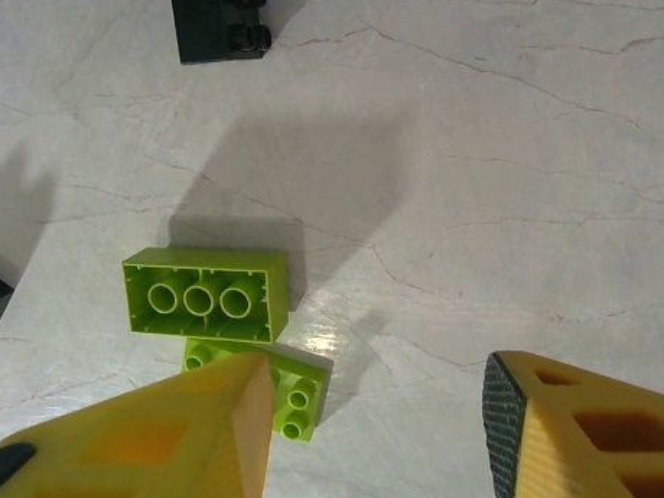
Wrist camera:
Input: Plotting raw top-origin pixel (x, y) centers on a standard y-up chart, which point sits nearer the chart's bottom, the green brick @ (195, 293) or the small black cube @ (218, 0)?
Output: the small black cube
Input: Which way should the green brick @ (195, 293) slide to get closer to the centre of the photo, left or right?
Output: right
Input: If air were blown at the green brick @ (195, 293) from the photo's middle outward, which way would the green brick @ (195, 293) be pushed, right or left?
Output: left
